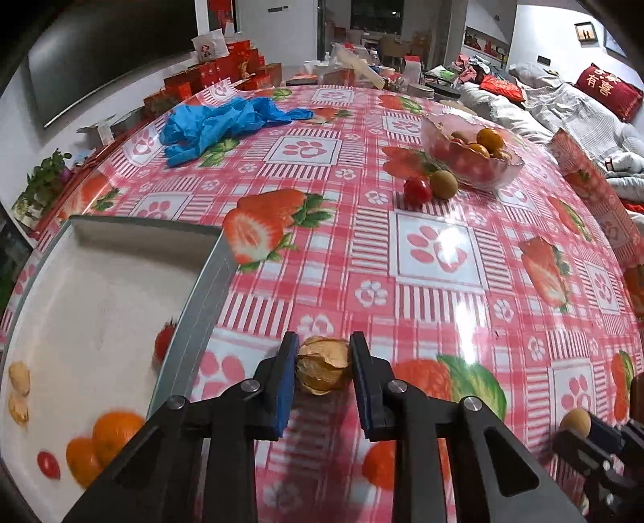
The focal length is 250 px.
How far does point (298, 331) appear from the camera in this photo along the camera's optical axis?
0.441 feet

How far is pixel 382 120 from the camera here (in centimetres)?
31.3

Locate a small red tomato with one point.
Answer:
(48,464)

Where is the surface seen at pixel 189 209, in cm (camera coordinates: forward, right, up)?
(19.4, -12.1, 5.9)

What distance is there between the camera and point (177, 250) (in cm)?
14.7

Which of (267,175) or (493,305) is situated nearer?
(493,305)

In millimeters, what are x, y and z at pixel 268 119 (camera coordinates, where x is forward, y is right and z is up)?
(285, -76, 212)

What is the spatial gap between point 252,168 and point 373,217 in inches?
5.18

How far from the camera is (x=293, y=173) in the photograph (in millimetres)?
219

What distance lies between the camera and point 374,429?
0.064 m

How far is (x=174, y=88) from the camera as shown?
1027mm

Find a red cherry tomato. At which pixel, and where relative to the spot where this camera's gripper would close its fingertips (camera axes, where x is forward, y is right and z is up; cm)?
[417,190], offset (5.6, 7.7, 10.5)

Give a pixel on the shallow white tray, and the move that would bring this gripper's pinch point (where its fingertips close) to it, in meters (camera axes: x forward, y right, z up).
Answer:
[192, 321], offset (-0.022, -0.064, 0.012)

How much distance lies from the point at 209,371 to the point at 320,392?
62mm

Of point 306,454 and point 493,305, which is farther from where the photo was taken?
point 493,305

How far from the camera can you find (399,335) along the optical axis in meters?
0.133

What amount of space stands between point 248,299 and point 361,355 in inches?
3.10

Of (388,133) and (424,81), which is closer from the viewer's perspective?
(388,133)

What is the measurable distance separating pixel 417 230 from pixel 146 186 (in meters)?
0.289

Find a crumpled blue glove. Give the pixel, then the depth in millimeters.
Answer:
(218, 125), 243 millimeters

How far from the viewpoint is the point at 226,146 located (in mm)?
259

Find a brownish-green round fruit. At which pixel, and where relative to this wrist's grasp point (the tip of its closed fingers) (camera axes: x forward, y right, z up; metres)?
[444,184], offset (0.062, 0.107, 0.115)
